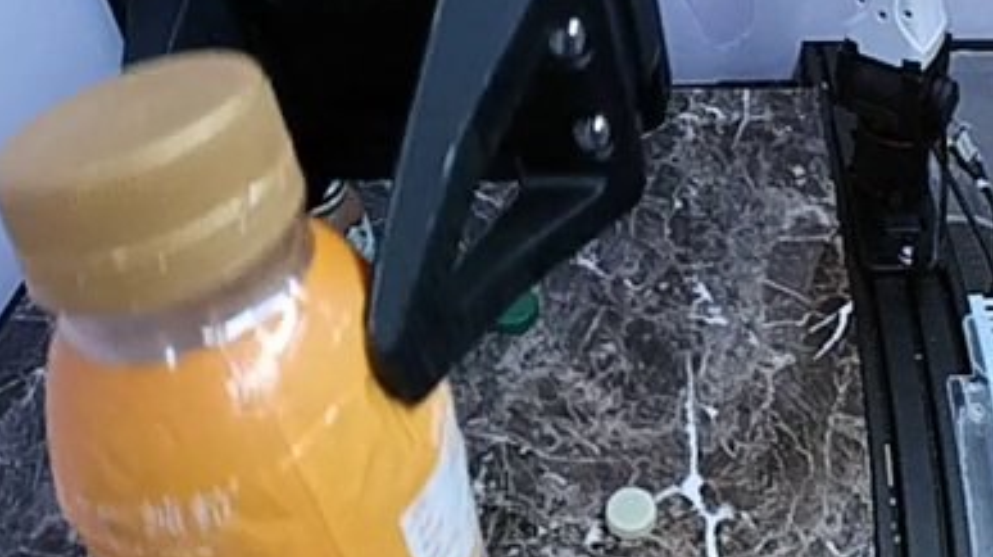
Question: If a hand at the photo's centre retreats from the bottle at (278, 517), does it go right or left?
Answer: right

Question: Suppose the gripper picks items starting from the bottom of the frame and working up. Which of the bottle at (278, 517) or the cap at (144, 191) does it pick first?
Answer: the bottle

